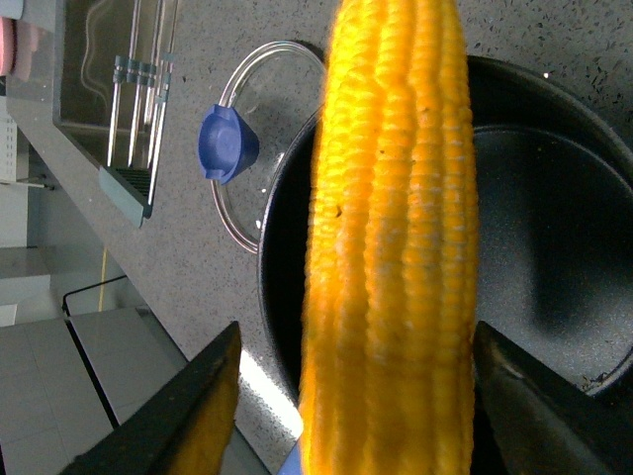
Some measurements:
> how far away is the spot at (195, 412) from the camera in this shot
About 7.1 cm.
> What is the distance between the spot at (437, 411) and the spot at (573, 299), measured point to point?
Around 11.5 cm, point to point.
> Where along the depth axis is the spot at (201, 111), counting from the camera?
40.2 cm or so.
> Looking at this photo, is the spot at (437, 411) farther from the camera than the spot at (141, 288)?
No
> Tell me how far into the scene the spot at (198, 447) sits, measured from the camera.
Roughly 7.3 cm.
